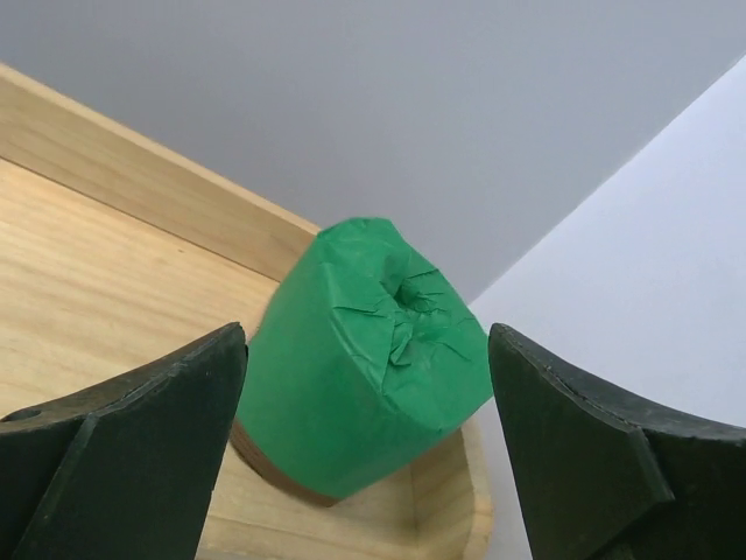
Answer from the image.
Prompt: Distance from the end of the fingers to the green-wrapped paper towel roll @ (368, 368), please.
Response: About 0.04 meters from the green-wrapped paper towel roll @ (368, 368).

